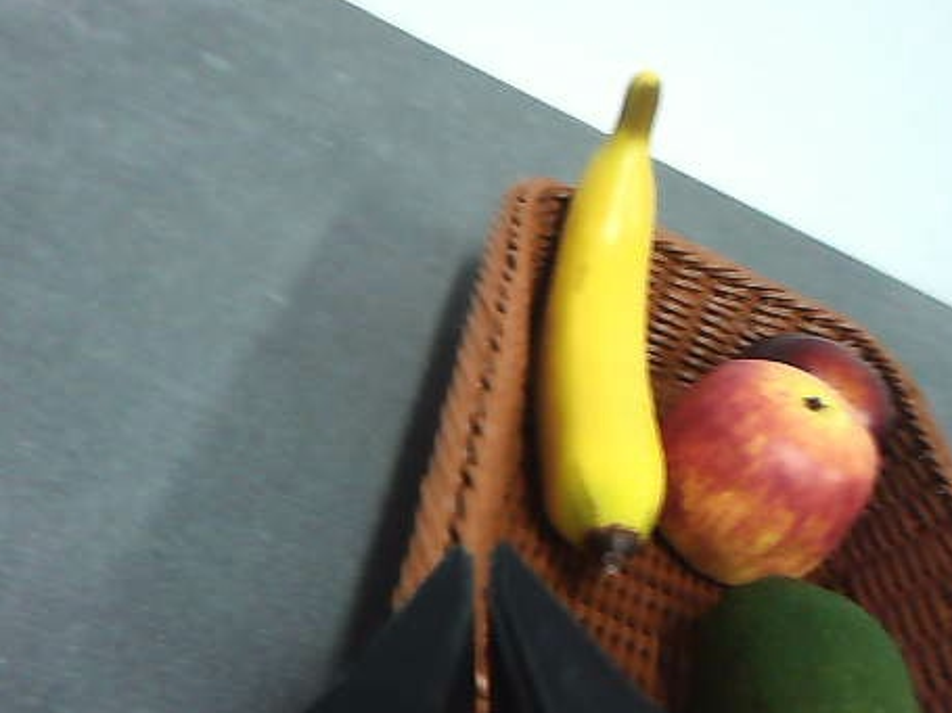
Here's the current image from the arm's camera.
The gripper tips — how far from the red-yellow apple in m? 0.194
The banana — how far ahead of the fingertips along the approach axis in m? 0.205
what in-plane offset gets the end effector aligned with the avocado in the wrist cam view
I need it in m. right by 0.079 and down by 0.090
